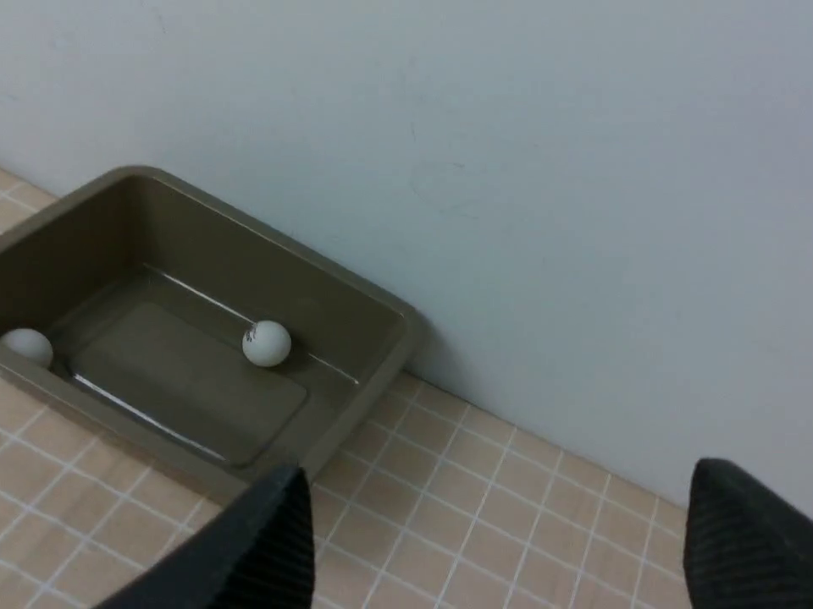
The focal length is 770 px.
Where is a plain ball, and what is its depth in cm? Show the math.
Location: (266, 341)
Endpoints: (242, 343), (290, 343)
Size in pixels = 290 - 242 = 48 px
Actual size: about 3.9 cm
Distance = focal length * actual size / size in pixels = 770 * 3.9 / 48 = 62.6 cm
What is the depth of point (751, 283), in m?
0.53
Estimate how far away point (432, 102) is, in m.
0.53
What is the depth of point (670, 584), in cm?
64.4
